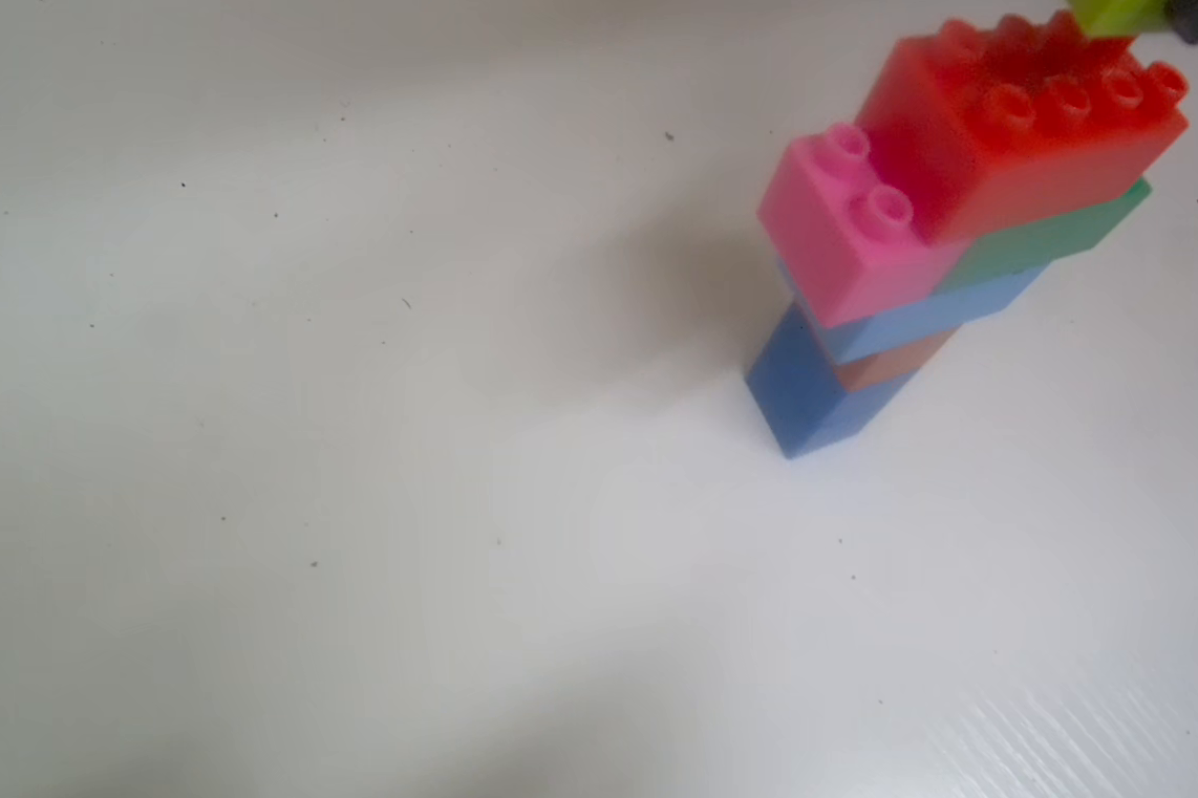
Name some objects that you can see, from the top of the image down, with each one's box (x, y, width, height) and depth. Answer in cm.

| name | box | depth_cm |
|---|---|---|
| toy brick stack | [747, 12, 441, 445] | 13.4 |
| dark green object | [935, 178, 217, 116] | 16.2 |

